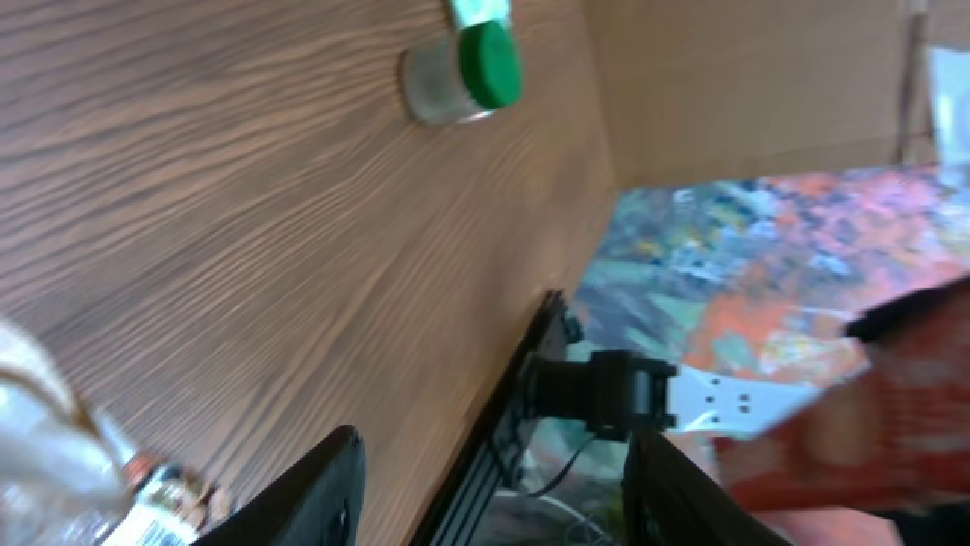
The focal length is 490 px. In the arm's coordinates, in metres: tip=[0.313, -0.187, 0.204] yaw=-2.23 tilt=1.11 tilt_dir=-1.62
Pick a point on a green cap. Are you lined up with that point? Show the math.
Green cap: at (490, 61)
Where the gripper would land if lowered vertically: (56, 373)
Gap right in the picture ≈ 0.224 m
Gap up in the picture ≈ 0.219 m
Picture right, in the arm's axes = (cos(yaw), sin(yaw)) = (cos(-2.23), sin(-2.23)) = (-0.612, -0.790)
Picture up, in the arm's axes = (-sin(yaw), cos(yaw)) = (0.790, -0.612)
Move = gap right * picture right + gap up * picture up = 0.224 * (-0.612, -0.790) + 0.219 * (0.790, -0.612) = (0.036, -0.311) m
Target = tip + move = (0.313, -0.187) + (0.036, -0.311) = (0.349, -0.498) m
Length of the move = sqrt(0.036^2 + (-0.311)^2) = 0.313 m
Lined up (within 0.02 m)? 0.313 >= 0.02, so no
